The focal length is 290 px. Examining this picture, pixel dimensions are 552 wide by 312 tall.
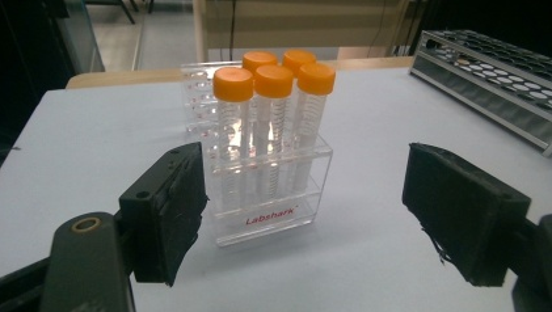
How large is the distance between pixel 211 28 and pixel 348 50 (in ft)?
3.695

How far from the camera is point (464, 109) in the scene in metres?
0.412

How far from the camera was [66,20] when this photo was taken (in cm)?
118.6

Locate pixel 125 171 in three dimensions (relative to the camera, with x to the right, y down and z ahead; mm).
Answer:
(-136, 14, 256)

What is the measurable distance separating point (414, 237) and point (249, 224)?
13.2cm

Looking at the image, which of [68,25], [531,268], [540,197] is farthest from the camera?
[68,25]

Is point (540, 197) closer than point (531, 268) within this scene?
No

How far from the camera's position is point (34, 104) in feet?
3.622

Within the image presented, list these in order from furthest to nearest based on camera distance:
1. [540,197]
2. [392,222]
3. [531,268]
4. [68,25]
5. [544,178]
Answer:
[68,25] → [544,178] → [540,197] → [392,222] → [531,268]

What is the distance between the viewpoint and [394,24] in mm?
1669

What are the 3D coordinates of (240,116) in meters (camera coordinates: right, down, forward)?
(-0.019, -0.022, 0.154)

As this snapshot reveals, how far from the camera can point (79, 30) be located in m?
1.381

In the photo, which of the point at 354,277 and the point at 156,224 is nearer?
the point at 156,224

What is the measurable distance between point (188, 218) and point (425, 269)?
0.628 feet

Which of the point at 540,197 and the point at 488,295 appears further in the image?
the point at 540,197

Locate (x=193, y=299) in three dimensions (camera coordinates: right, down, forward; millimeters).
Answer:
(-51, 88, 174)

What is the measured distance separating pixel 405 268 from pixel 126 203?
0.661 feet

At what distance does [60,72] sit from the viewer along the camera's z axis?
1.169 meters

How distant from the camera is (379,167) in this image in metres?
0.291

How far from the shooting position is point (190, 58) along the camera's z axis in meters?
2.286

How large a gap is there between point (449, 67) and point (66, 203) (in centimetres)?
50.4

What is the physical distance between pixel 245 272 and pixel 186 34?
297.6 centimetres

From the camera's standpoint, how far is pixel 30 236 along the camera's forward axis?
0.649ft
